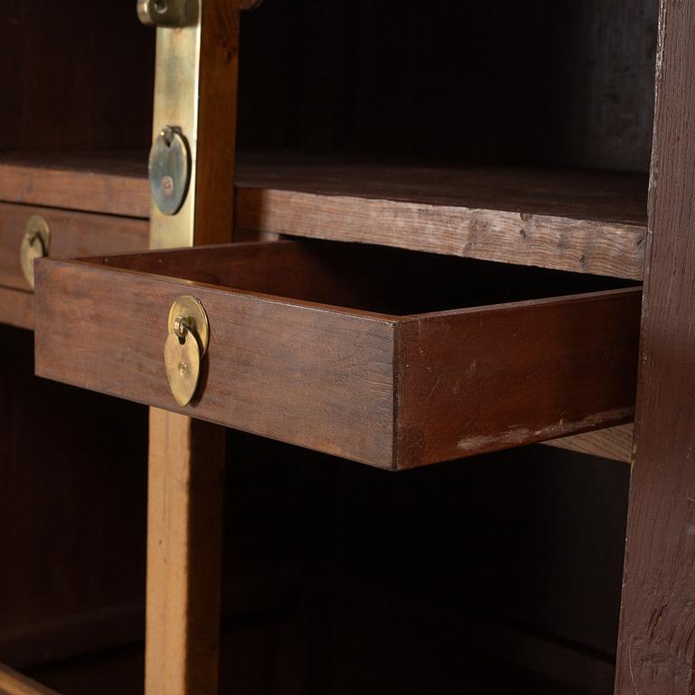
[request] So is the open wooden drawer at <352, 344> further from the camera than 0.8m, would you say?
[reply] yes
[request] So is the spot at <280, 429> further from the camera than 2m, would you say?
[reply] no
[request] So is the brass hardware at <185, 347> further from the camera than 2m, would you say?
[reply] no
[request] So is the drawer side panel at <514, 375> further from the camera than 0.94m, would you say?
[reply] yes
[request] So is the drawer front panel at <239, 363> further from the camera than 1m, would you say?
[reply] yes
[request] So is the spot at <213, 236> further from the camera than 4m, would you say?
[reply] no
